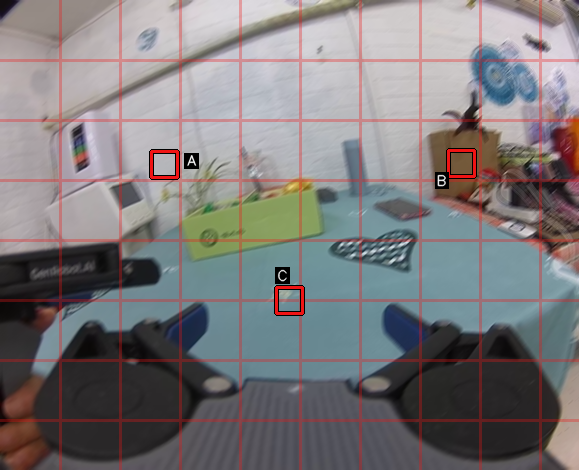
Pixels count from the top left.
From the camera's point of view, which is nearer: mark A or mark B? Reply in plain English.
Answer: It looks like mark B is nearer.
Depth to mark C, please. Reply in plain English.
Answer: Roughly 31.2 centimetres.
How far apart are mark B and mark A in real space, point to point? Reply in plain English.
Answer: Roughly 115.5 centimetres.
